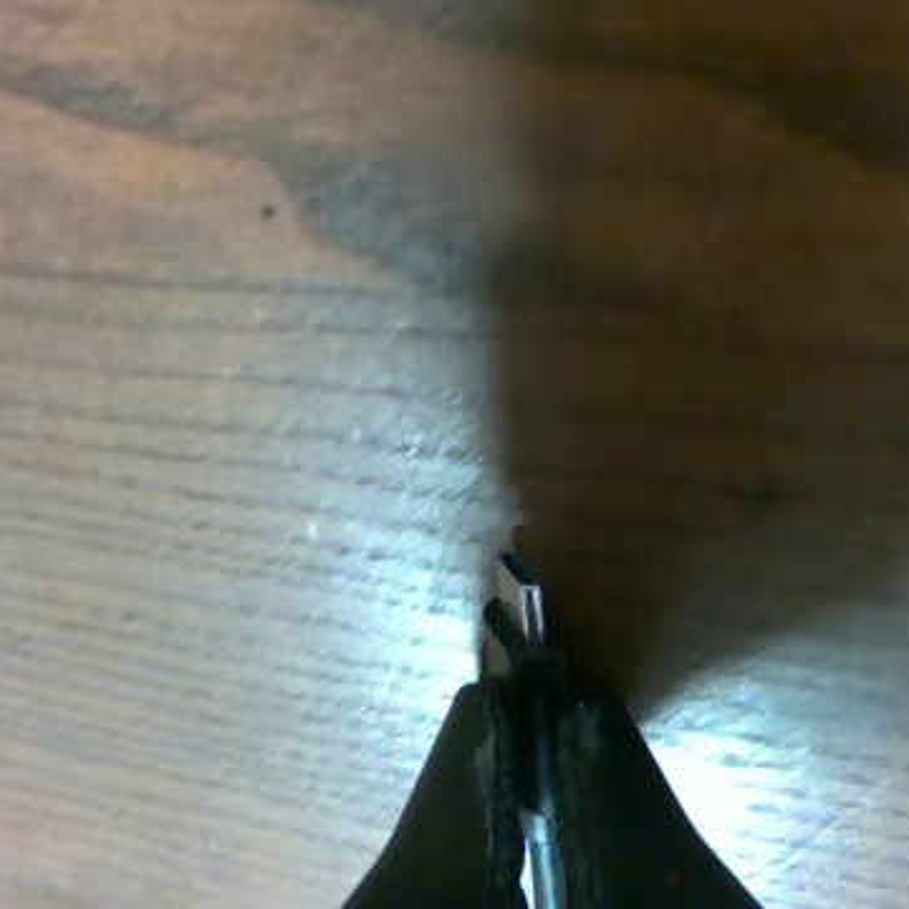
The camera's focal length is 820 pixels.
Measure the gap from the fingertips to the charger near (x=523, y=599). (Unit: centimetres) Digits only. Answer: 1.9
